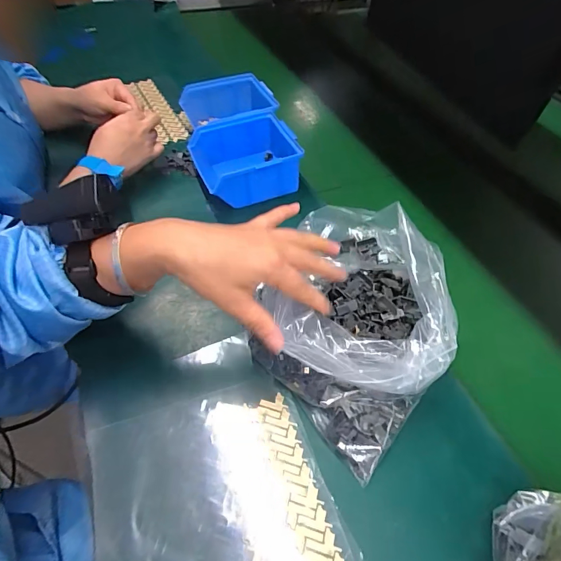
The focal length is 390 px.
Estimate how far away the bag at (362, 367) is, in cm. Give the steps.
Edges: (300, 223), (435, 381)
Actual size ≈ 20.0 cm
Size in pixels = √((435 - 300)² + (381 - 223)²) = 208 px
Depth = focal length · actual size / size in pixels = 390 · 20.0 / 208 = 37.5 cm
